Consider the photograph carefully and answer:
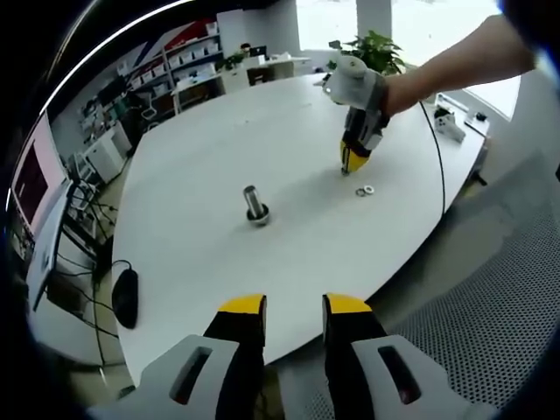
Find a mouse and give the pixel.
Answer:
[126, 304]

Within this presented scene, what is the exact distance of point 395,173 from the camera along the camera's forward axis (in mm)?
341

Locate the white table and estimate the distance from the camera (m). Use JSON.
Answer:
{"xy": [201, 157], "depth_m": 0.444}

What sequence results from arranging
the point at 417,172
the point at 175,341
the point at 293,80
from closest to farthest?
the point at 175,341 < the point at 417,172 < the point at 293,80

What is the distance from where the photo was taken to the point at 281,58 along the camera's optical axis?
2.57 m

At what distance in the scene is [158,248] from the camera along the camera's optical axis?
0.907 feet

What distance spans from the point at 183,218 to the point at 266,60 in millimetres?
3466

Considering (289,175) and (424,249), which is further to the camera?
(289,175)

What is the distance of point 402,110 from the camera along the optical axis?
8.16 inches

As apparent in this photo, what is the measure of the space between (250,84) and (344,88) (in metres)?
3.67

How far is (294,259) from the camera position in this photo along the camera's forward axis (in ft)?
0.82

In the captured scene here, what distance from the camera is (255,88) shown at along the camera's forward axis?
88.1 cm

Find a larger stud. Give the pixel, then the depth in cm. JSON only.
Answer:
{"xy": [254, 204], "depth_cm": 26.0}

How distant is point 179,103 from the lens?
3337 millimetres

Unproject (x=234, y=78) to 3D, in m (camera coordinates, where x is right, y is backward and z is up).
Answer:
(-0.859, -2.163, 2.049)

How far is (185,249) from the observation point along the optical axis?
0.27m

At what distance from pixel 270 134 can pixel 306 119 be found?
0.444 feet

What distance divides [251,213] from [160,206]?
9.58 inches

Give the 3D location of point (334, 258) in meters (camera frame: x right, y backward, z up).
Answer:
(0.061, -0.245, -0.062)

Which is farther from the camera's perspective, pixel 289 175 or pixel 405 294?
pixel 289 175
